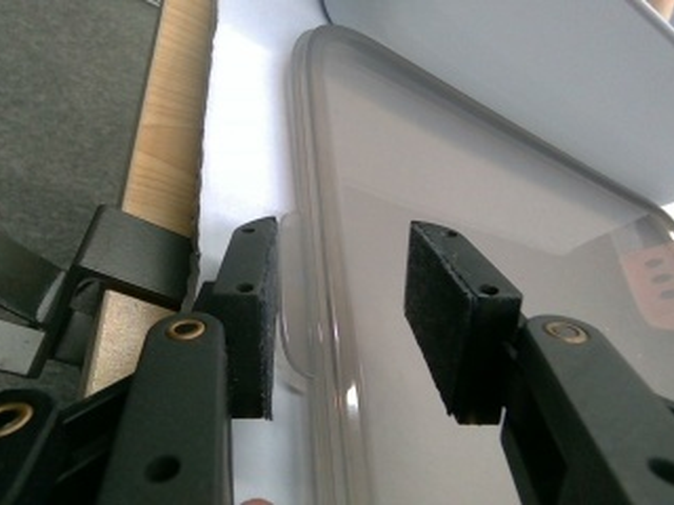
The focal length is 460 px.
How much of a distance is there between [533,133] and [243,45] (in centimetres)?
16.4

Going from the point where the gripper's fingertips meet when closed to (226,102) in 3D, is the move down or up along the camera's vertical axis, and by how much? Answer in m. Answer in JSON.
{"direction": "up", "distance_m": 0.051}

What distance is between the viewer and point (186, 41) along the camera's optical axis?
173 millimetres

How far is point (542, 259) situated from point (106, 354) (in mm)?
182

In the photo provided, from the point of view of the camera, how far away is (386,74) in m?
0.197

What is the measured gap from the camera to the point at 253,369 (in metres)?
0.077

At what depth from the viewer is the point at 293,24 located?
183mm

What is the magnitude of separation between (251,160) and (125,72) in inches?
41.66

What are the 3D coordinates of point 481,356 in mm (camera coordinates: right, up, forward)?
(24, -18, 80)

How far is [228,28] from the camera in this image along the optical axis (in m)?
0.157

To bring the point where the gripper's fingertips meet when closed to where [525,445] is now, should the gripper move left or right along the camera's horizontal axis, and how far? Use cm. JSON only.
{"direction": "right", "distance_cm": 2.8}

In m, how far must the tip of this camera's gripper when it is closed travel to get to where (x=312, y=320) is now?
0.012

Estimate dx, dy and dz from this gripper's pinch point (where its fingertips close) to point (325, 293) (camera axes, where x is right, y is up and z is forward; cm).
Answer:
(-0.4, -0.4, 0.4)

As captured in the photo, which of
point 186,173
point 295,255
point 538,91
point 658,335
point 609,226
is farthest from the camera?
point 609,226

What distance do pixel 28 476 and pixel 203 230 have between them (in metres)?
0.064

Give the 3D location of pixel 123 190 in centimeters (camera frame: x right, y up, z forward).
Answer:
(-6.4, 1.9, 13.1)

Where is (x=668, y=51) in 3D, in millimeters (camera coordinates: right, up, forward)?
(142, 87, 209)

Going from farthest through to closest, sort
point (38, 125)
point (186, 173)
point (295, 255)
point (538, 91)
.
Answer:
point (38, 125)
point (538, 91)
point (186, 173)
point (295, 255)

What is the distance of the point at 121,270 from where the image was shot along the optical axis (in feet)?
0.374

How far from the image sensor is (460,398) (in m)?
0.083

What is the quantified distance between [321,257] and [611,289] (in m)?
0.183

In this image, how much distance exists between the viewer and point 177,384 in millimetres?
59

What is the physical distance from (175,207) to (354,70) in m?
0.095

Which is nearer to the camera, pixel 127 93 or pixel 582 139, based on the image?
pixel 582 139

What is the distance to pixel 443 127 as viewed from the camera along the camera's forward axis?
8.09 inches

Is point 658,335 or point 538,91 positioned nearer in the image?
point 538,91

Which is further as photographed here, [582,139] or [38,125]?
[38,125]
